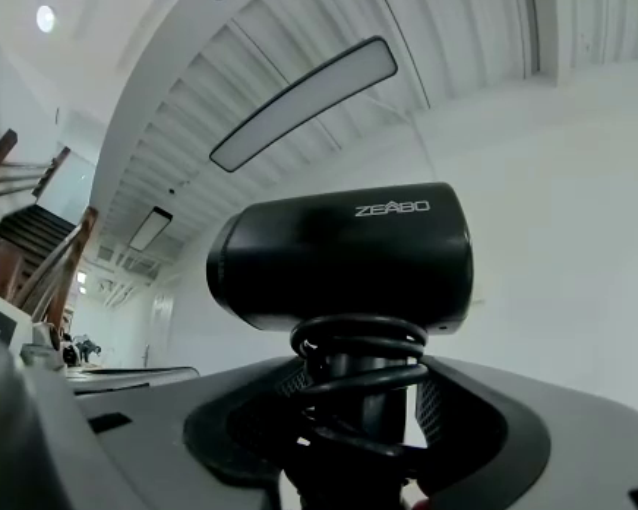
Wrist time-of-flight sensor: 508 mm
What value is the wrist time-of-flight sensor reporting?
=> The wrist time-of-flight sensor reads 508 mm.
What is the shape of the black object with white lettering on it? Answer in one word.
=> Cylindrical
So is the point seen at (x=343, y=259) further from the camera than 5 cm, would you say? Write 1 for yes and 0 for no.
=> 1
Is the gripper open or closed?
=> Can't tell from this view
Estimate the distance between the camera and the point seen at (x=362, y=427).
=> Approximately 8.1 cm.
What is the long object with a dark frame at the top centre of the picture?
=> It is a ceiling light.
